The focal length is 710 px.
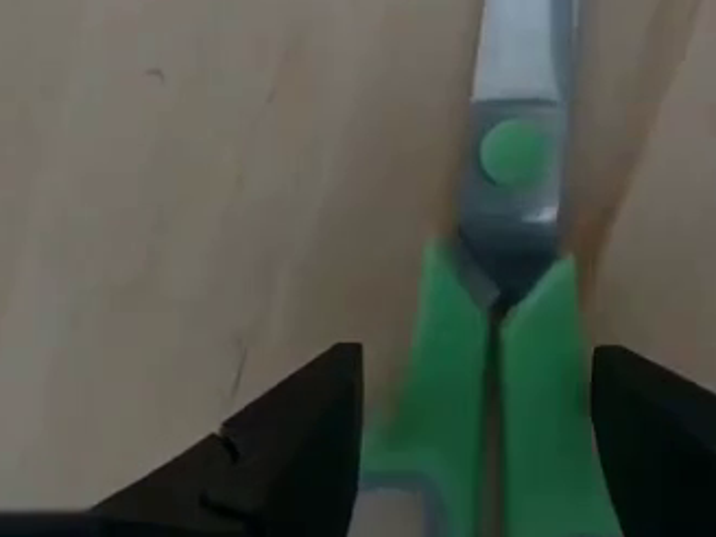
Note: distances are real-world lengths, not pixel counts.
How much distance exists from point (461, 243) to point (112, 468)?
0.075 metres

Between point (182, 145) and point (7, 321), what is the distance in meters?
0.044

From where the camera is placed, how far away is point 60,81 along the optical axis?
0.400ft

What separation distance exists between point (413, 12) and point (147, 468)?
0.093 m

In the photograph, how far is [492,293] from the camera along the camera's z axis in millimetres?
116

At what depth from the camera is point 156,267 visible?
0.126 metres

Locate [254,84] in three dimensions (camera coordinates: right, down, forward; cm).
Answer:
(-1.7, -3.1, 11.9)

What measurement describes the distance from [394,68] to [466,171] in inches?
0.82

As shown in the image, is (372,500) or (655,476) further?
(372,500)

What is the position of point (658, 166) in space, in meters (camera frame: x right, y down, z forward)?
(0.051, -0.017, 0.115)

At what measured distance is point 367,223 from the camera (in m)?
0.121

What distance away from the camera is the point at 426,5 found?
4.52 inches

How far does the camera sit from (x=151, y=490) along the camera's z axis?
65mm

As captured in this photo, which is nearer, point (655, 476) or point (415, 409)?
point (655, 476)

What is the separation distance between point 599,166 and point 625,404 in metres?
0.046

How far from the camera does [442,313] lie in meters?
0.115

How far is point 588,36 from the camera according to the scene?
0.372 feet

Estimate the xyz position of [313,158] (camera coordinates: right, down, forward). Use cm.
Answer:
(-0.7, -1.9, 12.0)

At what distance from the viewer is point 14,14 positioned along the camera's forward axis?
121 mm

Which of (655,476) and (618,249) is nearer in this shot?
(655,476)

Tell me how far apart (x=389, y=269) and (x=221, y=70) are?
0.043 meters
